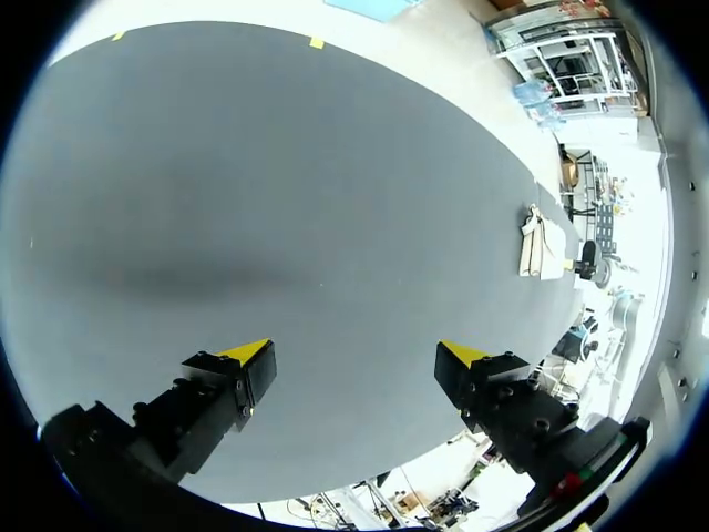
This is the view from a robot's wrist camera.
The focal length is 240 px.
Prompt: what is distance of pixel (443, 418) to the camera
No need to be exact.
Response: About 39 cm

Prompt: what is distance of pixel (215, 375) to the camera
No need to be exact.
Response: About 6 cm

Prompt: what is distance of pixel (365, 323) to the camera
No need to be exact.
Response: About 26 cm

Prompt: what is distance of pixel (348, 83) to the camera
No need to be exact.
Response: About 20 cm

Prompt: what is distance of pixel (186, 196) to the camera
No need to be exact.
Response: About 16 cm

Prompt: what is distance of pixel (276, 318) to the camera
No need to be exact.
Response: About 21 cm

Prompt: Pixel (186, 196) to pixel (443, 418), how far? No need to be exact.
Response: About 55 cm

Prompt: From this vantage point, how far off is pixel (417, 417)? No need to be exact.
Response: About 34 cm

